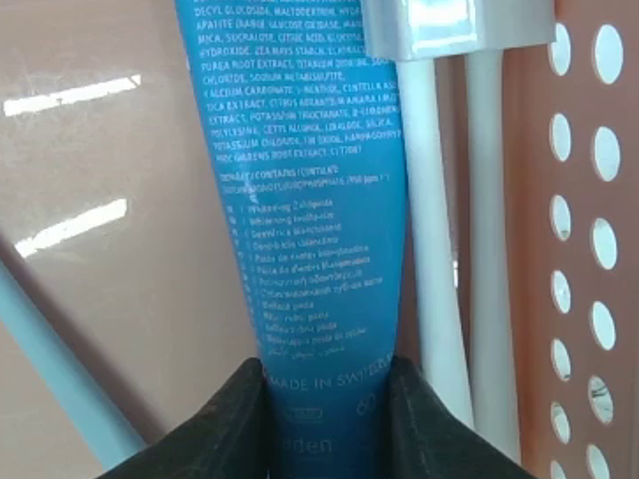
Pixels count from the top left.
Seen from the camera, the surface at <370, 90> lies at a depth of 12 centimeters.
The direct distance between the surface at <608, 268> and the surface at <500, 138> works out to 3 centimeters.
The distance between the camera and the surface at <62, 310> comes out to 14 centimeters.
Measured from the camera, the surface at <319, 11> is 11 centimeters away.
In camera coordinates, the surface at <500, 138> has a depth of 13 centimeters.
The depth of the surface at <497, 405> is 14 centimeters.
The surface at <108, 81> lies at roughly 13 centimeters from the camera.
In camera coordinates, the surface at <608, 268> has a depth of 11 centimeters.
